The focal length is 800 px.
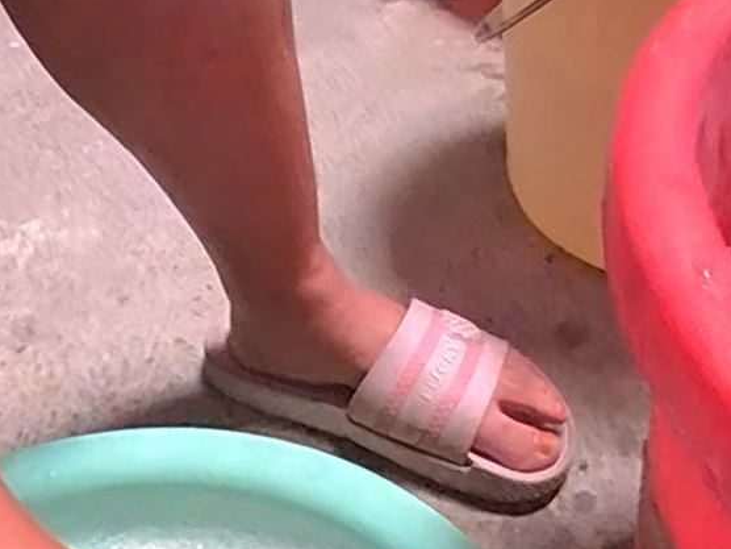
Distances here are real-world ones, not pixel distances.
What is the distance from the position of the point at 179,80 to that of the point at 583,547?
0.323 metres

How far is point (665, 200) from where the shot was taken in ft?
0.586

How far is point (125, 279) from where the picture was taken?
614mm

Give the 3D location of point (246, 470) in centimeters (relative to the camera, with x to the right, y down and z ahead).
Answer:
(-4.9, 8.2, 34.3)

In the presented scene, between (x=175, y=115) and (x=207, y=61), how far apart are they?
27 mm

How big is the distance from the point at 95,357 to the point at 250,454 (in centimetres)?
25.3

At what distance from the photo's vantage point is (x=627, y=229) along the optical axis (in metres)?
0.177

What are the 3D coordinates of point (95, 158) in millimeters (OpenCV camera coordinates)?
(-235, -102, 727)

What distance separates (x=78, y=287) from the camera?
609 mm

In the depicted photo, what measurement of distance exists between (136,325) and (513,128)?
12.04 inches

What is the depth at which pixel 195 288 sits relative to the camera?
60.4 centimetres

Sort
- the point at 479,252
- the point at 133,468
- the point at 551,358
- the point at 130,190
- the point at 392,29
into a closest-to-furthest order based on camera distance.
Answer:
the point at 133,468, the point at 551,358, the point at 479,252, the point at 130,190, the point at 392,29

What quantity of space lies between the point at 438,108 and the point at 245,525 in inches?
19.28

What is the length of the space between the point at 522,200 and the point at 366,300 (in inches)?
8.02

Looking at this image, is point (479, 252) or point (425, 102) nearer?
point (479, 252)

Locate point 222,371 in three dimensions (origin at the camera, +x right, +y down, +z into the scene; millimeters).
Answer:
(-88, 61, 516)

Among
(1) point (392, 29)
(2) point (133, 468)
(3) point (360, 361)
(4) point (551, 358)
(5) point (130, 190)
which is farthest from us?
(1) point (392, 29)

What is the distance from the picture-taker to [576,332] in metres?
0.546

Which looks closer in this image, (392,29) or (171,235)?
(171,235)

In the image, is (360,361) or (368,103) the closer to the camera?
(360,361)

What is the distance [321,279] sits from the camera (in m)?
0.443

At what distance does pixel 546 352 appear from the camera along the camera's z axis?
1.763 ft

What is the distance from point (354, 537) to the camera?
32.5cm
